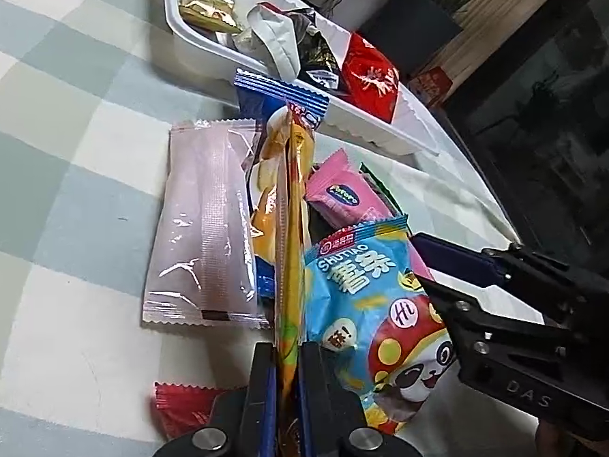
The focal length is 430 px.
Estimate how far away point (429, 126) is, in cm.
51.8
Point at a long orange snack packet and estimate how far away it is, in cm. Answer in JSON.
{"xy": [290, 221], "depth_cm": 12.4}
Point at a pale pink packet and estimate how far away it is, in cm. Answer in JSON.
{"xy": [204, 228], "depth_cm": 17.3}
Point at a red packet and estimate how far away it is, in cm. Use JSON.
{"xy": [191, 405], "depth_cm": 13.0}
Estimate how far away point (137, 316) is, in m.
0.145
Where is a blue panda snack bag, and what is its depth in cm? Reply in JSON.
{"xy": [368, 316], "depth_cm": 15.2}
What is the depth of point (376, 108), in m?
0.351
